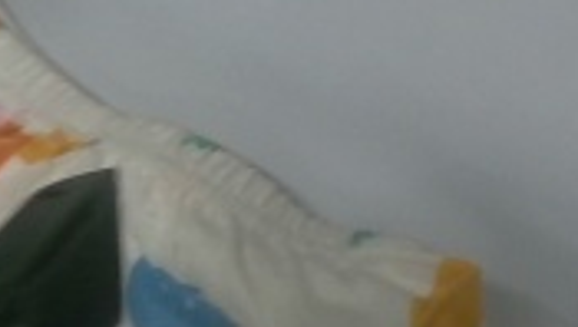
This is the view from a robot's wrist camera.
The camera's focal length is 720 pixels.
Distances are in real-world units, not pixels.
[request] How far apart, point to point, are the point at column 226, row 295 and the point at column 166, row 150?
[reply] 4.0 cm
[request] How far back from the lens is the point at column 285, row 146?
[reply] 19.0 cm
[request] Looking at this photo, what's the depth of the point at column 166, row 150?
[reply] 17.0 cm
[request] Quick one: depth of the point at column 305, row 285?
[reply] 14.1 cm
[request] How far away does the point at column 226, row 295 sit from the point where this was shot?
[reply] 15.0 cm
[request] Estimate the distance from the camera to the point at column 540, row 133.
[reply] 18.6 cm
